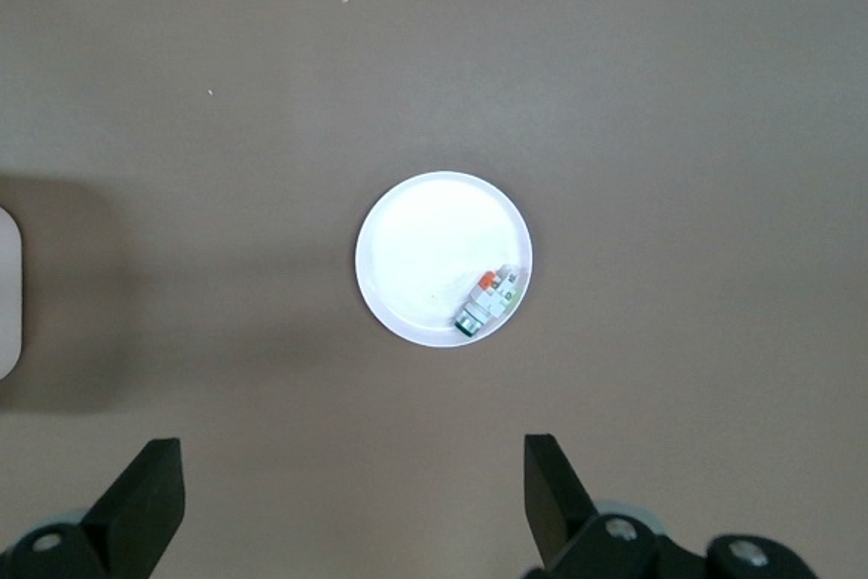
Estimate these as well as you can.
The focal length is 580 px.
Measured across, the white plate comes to 18.7 cm.
